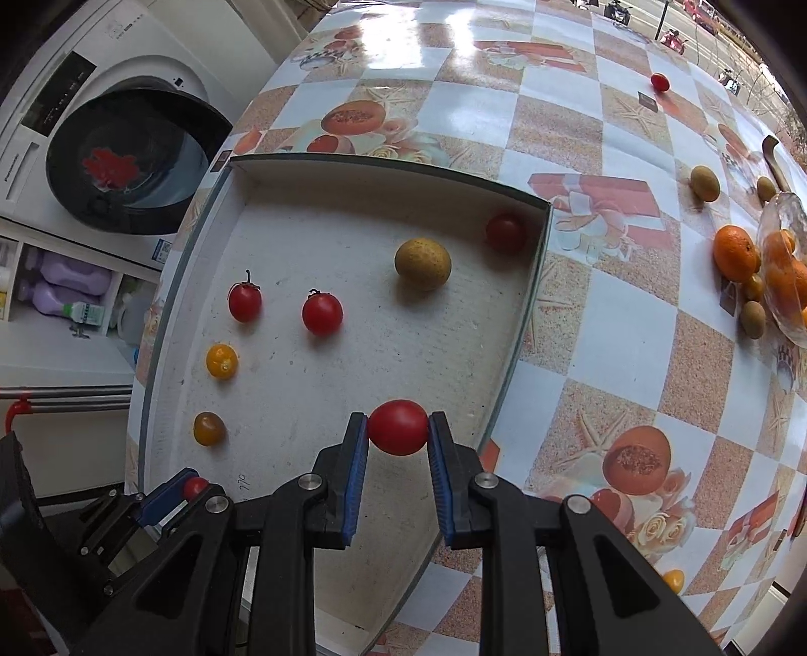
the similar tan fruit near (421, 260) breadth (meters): 0.027
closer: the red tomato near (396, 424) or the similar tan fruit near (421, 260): red tomato
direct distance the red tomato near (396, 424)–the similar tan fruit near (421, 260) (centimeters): 7.4
